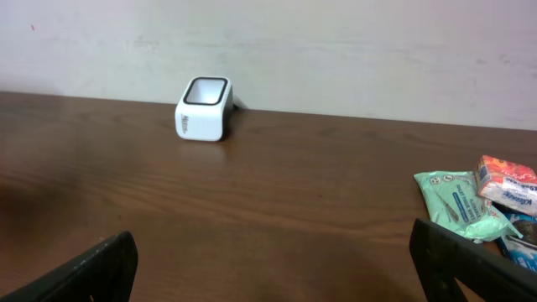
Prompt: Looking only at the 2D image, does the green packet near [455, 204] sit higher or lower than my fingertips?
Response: Higher.

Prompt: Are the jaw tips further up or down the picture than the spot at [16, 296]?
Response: Up.

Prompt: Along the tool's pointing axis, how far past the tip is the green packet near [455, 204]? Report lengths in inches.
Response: Approximately 7.7 inches.

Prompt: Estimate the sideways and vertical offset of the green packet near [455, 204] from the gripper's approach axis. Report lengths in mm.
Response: Right by 225 millimetres, down by 122 millimetres.

